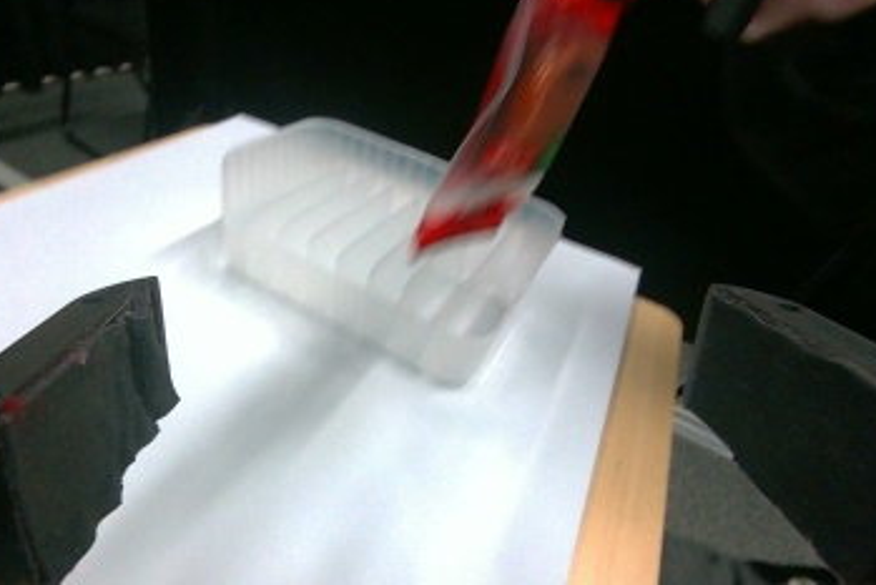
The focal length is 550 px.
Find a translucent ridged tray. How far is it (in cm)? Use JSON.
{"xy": [327, 187], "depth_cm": 44.4}
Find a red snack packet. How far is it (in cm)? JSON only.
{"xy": [566, 13], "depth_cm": 18.2}
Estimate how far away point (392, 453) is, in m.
0.322
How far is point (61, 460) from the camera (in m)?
0.063
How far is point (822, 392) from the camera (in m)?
0.067
